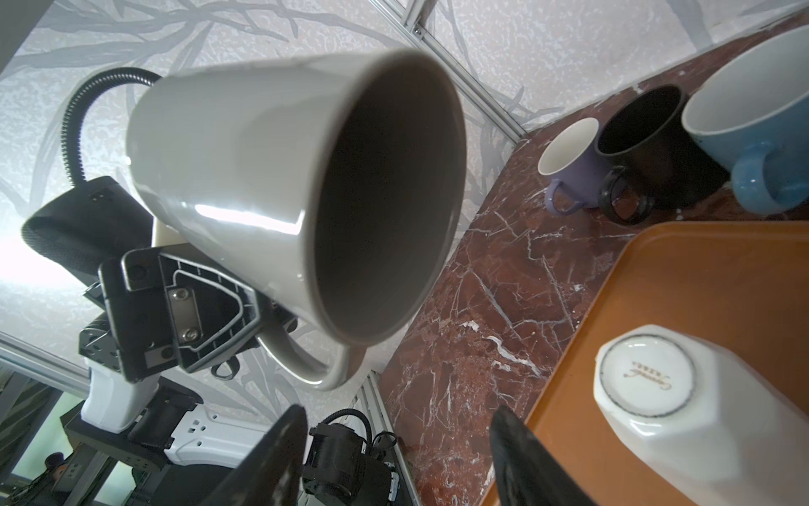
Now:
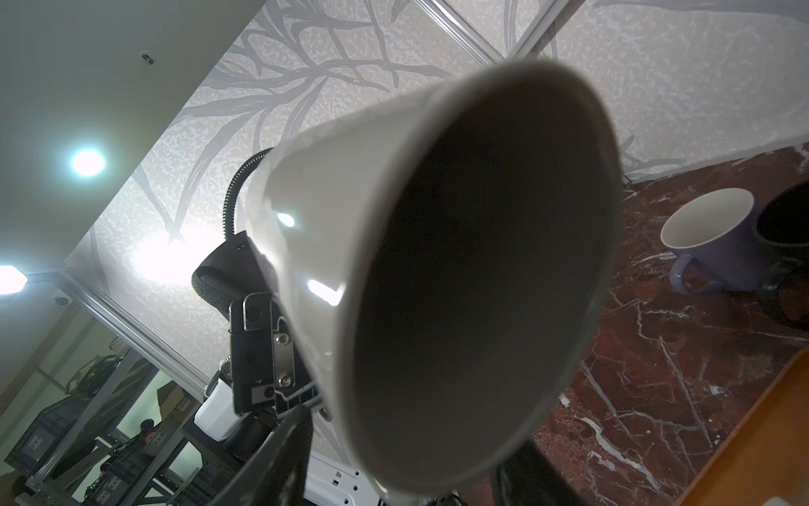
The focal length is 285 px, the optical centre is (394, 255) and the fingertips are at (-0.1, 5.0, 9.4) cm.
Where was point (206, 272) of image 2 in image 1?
[45, 224]
